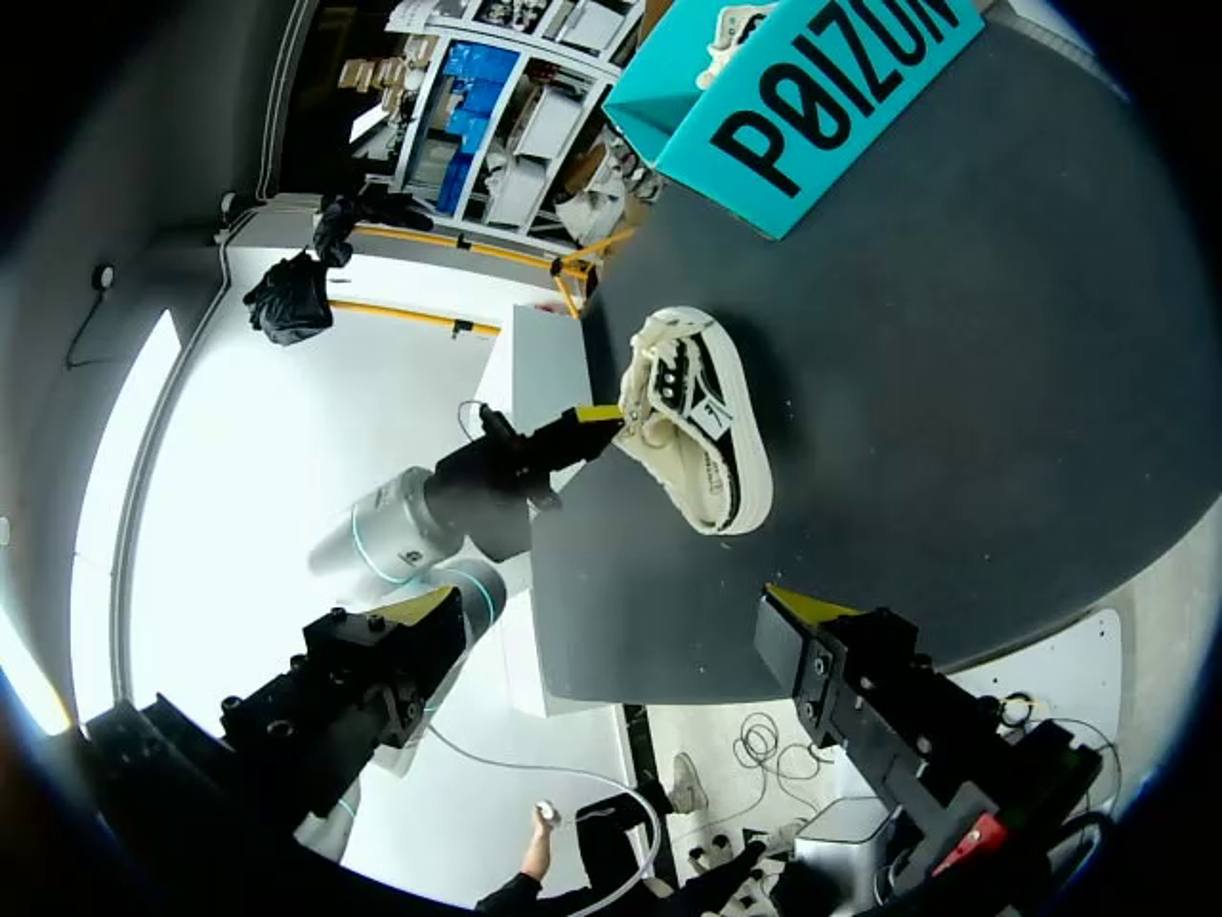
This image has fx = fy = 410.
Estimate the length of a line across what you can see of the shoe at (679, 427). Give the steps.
Actual size ≈ 12.8 cm
Edge pixels: (617, 445), (752, 407)
Size in the image = √((752 - 617)² + (445 - 407)²) = 140 px
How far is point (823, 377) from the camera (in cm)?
29.5
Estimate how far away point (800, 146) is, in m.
0.242
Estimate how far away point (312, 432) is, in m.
1.483
